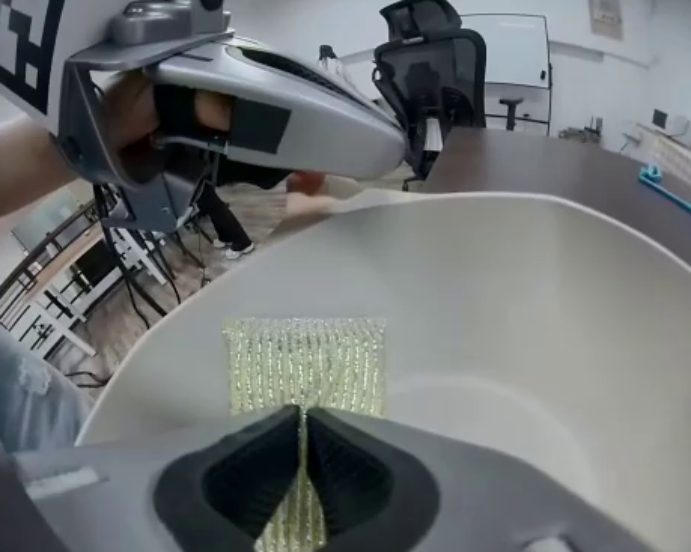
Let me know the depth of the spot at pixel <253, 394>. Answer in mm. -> Around 109 millimeters.
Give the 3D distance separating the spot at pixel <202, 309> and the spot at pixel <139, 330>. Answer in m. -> Around 2.08 meters.
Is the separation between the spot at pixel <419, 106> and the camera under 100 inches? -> Yes.
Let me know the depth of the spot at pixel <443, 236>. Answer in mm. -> Around 129 millimeters.
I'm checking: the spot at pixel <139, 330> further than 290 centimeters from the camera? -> No.
